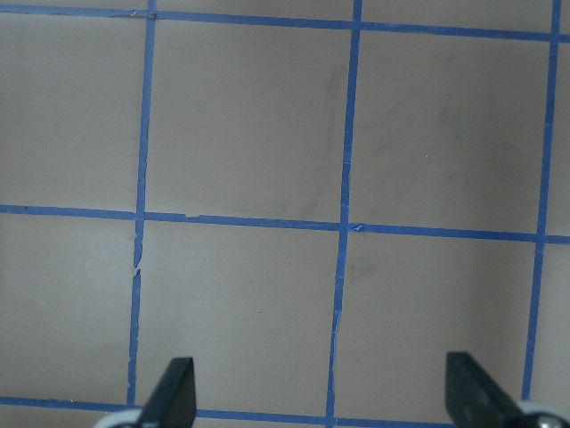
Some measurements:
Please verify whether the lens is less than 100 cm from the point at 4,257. yes
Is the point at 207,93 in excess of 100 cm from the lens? no
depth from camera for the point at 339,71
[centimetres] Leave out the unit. 48.8
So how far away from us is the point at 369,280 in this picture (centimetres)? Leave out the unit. 49.8
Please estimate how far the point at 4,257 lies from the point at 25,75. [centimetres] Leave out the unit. 21.9
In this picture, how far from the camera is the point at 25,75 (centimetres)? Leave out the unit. 48.8
